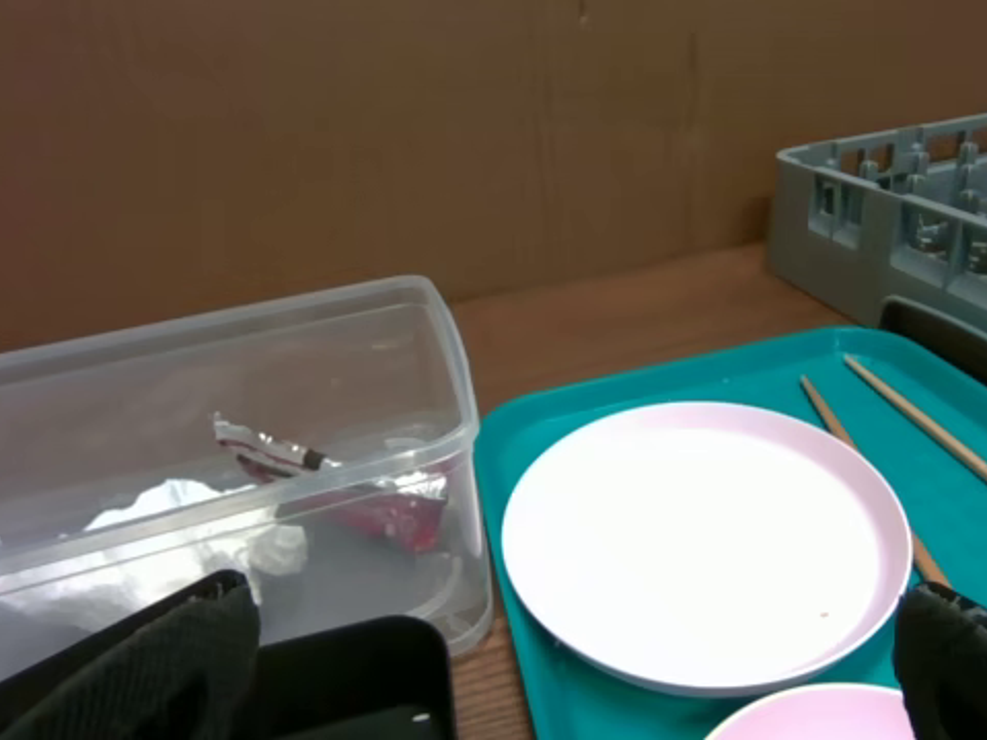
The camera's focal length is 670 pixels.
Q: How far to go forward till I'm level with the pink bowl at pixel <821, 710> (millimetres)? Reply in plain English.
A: For the fingertips to be even with the pink bowl at pixel <821, 710>, the arm must advance 66 mm.
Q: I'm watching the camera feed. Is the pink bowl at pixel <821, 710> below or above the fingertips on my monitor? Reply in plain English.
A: In the photo, the pink bowl at pixel <821, 710> is below the fingertips.
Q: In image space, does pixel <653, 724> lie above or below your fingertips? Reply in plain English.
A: Pixel <653, 724> appears below the fingertips in the frame.
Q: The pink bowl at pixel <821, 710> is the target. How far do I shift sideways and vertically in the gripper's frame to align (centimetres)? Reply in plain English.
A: Aligning the claw with the pink bowl at pixel <821, 710> in the tool frame takes 7.4 cm to the right and 10.9 cm down.
